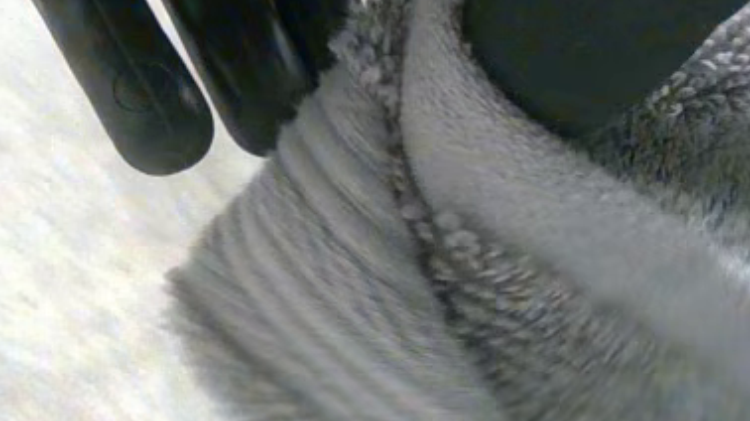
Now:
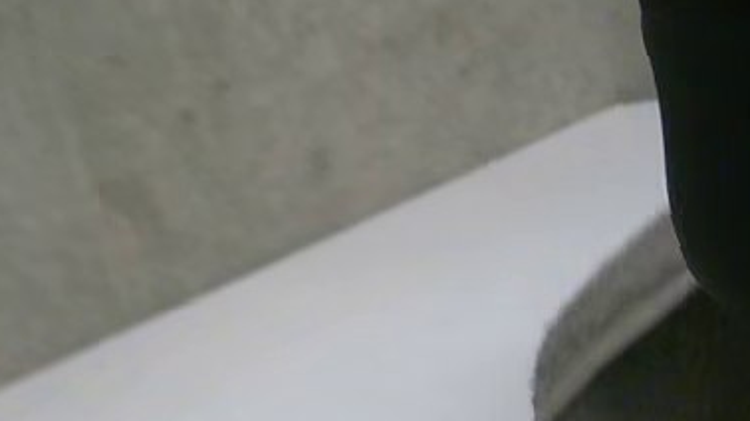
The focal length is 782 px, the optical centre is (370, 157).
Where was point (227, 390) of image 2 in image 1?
out of view
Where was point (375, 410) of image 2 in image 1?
out of view
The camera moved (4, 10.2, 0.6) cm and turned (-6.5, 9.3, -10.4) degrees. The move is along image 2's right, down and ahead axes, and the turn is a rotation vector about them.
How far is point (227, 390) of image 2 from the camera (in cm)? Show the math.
In image 1: out of view, so can't triangulate
Estimated depth ≈ 48.7 cm
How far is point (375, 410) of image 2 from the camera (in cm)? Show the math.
In image 1: out of view, so can't triangulate
Estimated depth ≈ 41.8 cm
